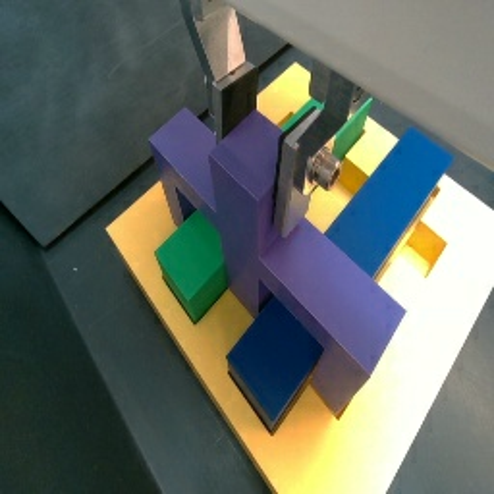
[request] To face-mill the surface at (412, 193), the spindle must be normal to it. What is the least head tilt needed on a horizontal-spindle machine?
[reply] 89 deg.
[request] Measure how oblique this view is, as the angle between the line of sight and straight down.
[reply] 32 deg.
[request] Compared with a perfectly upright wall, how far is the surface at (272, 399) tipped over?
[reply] 89 deg.
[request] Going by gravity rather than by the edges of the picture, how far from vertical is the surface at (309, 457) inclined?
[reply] 89 deg.
